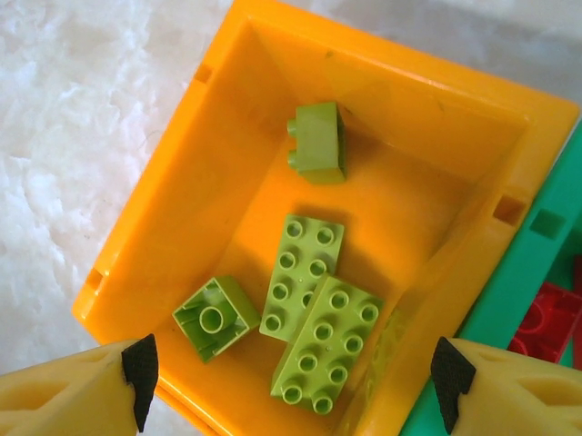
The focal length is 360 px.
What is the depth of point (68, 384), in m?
0.067
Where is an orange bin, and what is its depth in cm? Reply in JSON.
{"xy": [453, 144], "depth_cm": 14.0}
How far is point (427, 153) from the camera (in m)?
0.165
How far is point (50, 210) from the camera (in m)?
0.251
